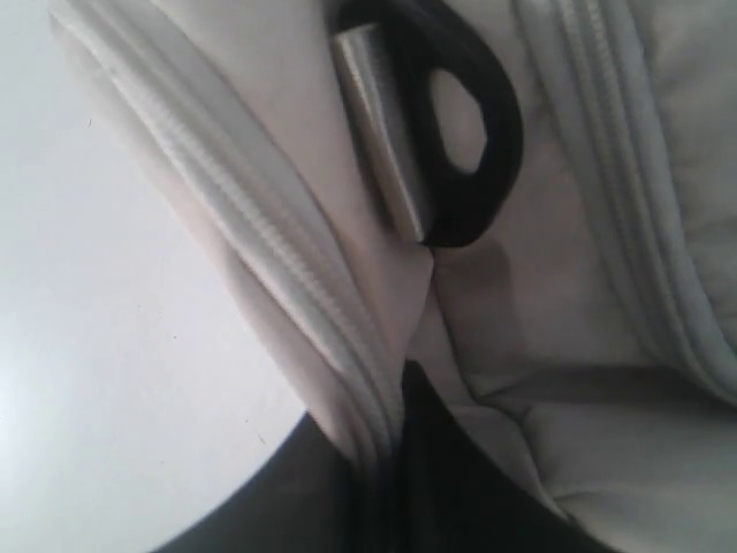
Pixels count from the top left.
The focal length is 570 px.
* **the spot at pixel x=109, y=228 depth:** 334 mm
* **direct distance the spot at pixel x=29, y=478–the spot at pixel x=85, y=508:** 42 mm
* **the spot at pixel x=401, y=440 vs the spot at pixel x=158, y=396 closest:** the spot at pixel x=401, y=440
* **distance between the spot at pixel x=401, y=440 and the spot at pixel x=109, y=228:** 294 mm
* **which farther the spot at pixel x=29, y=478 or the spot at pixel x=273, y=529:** the spot at pixel x=29, y=478
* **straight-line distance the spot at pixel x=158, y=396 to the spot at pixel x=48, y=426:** 76 mm
